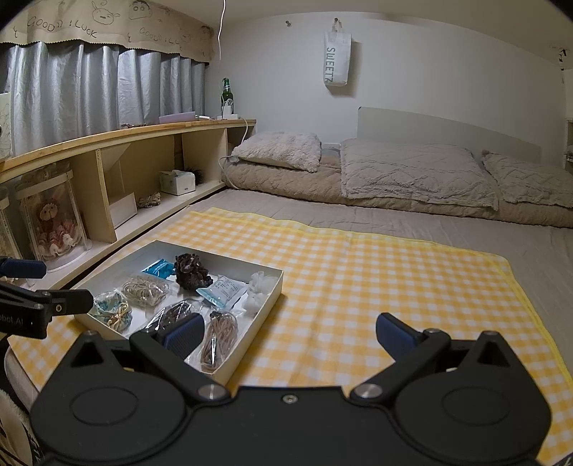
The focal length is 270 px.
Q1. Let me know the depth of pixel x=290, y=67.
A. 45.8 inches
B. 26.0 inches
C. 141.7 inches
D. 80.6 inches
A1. A

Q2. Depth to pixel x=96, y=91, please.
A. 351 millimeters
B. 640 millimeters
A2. B

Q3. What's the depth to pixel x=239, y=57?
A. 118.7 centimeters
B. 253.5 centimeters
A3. A

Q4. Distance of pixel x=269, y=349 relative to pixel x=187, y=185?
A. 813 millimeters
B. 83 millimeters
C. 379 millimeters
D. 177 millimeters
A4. A

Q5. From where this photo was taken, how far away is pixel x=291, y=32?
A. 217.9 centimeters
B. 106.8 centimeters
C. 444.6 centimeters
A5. B

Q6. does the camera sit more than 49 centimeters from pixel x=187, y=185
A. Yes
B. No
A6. A

